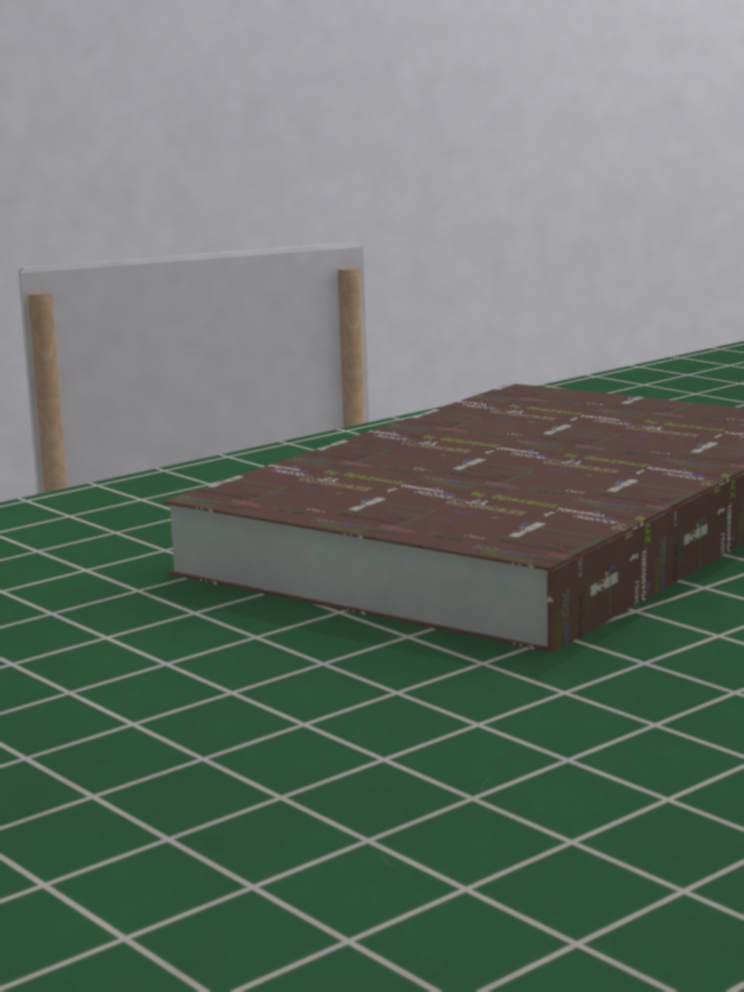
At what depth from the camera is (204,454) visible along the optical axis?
2232mm

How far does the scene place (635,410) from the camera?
0.81 metres

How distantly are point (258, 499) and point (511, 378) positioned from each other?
2431 millimetres

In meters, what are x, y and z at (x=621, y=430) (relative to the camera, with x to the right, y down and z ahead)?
(0.106, -0.028, 0.771)

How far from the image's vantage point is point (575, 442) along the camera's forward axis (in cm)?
75.3

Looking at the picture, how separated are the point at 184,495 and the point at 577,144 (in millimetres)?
2445

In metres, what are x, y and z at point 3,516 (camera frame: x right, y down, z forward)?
(-0.158, 0.009, 0.780)

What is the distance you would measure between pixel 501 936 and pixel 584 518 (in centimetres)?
24.9

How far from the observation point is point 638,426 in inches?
30.59

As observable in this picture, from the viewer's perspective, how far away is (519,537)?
0.62 metres

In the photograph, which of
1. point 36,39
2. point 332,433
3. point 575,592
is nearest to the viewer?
point 575,592

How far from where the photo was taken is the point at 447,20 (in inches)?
114.31

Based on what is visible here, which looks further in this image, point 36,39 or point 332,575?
point 36,39

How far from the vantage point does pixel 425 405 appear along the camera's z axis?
304.8 cm

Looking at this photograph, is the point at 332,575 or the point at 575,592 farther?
the point at 332,575

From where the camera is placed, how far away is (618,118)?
304.1 centimetres

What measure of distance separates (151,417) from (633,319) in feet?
3.94
